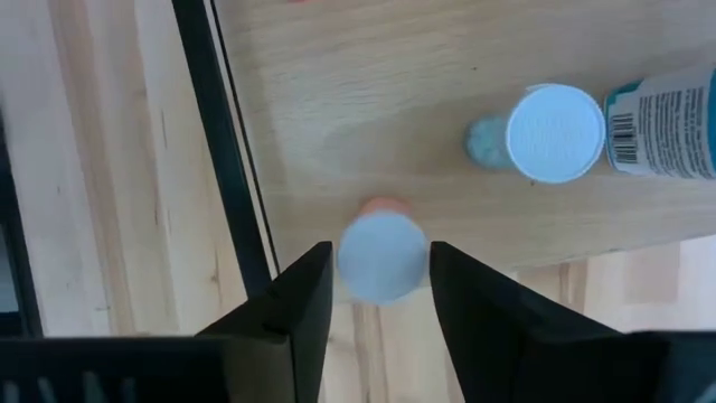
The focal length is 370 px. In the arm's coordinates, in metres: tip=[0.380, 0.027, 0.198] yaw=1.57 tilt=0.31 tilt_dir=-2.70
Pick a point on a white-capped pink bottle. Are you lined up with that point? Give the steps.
White-capped pink bottle: at (380, 258)
Where the gripper would land: (392, 264)
Gap right in the picture ≈ -0.004 m
Gap up in the picture ≈ 0.002 m
Picture right, in the arm's axes = (cos(yaw), sin(yaw)) = (cos(1.57), sin(1.57)) = (0.001, 1.000)
Picture up, in the arm's axes = (-sin(yaw), cos(yaw)) = (-1.000, 0.001)
Move = gap right × picture right + gap up × picture up = -0.004 × (0.001, 1.000) + 0.002 × (-1.000, 0.001) = (-0.002, -0.004) m
Target = tip + move = (0.380, 0.027) + (-0.002, -0.004) = (0.378, 0.023) m
Length of the move = √((-0.002)² + (-0.004)²) = 0.004 m
Lined up (within 0.02 m)? 0.004 < 0.02, so yes
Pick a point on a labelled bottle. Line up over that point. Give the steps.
Labelled bottle: at (671, 106)
Where the gripper would land: (392, 264)
Gap right in the picture ≈ 0.087 m
Gap up in the picture ≈ 0.048 m
Picture right, in the arm's axes = (cos(yaw), sin(yaw)) = (cos(1.57), sin(1.57)) = (0.001, 1.000)
Picture up, in the arm's axes = (-sin(yaw), cos(yaw)) = (-1.000, 0.001)
Move = gap right × picture right + gap up × picture up = 0.087 × (0.001, 1.000) + 0.048 × (-1.000, 0.001) = (-0.048, 0.087) m
Target = tip + move = (0.380, 0.027) + (-0.048, 0.087) = (0.332, 0.114) m
Length of the move = √((-0.048)² + 0.087²) = 0.099 m
Lined up before moving (within 0.02 m)? 0.099 ≥ 0.02, so no
